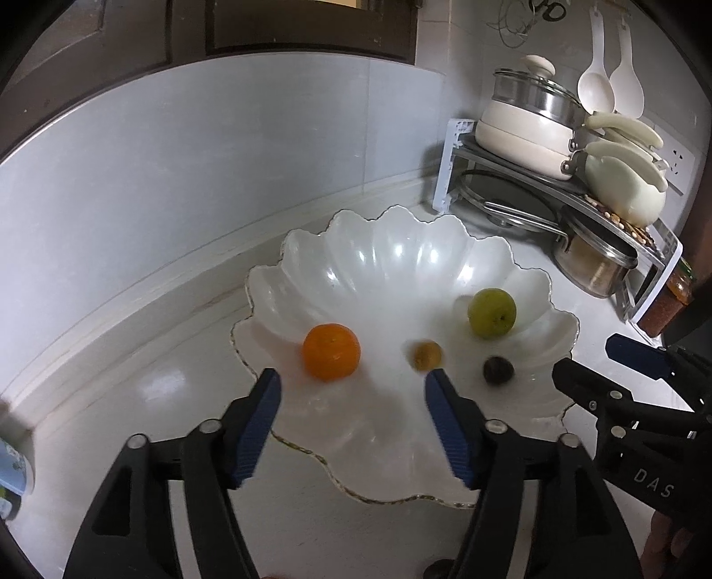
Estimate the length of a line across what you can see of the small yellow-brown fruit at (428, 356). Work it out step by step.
Real size ≈ 2.8 cm
Edges: (410, 356), (442, 356)
Size in pixels = 442 - 410 = 32 px
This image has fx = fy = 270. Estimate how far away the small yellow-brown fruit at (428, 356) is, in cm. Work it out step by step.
Distance = focal length * real size / size in pixels = 270 * 2.8 / 32 = 23.6 cm
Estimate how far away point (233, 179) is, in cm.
23.2
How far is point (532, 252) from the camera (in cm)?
38.1
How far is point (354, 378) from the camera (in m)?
0.216
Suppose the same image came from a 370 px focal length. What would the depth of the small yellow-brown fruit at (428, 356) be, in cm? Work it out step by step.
Distance = focal length * real size / size in pixels = 370 * 2.8 / 32 = 32.4 cm
